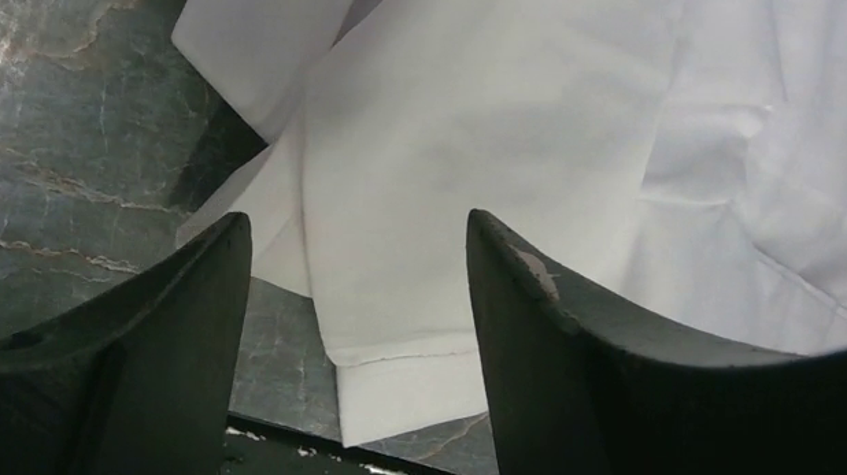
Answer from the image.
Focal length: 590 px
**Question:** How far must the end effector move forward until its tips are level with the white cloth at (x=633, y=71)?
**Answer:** That'd be 0.079 m.

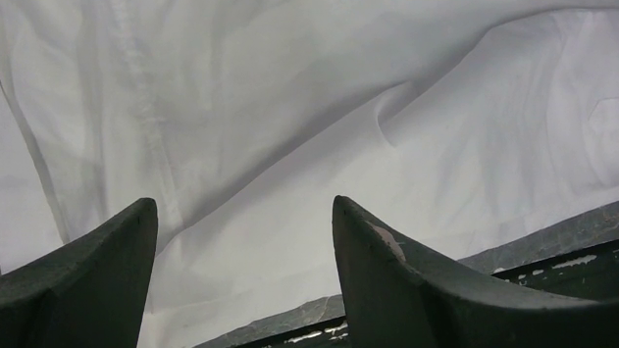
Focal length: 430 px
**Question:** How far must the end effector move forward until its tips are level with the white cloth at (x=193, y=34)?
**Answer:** That'd be 0.145 m.

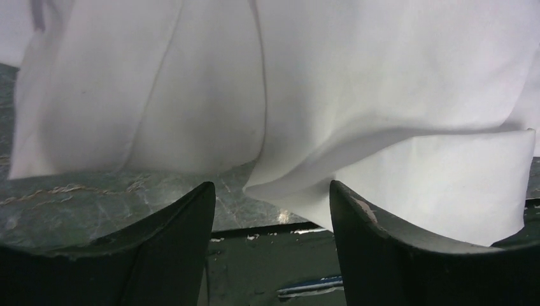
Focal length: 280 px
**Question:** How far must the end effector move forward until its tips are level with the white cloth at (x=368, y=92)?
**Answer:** That'd be 0.052 m.

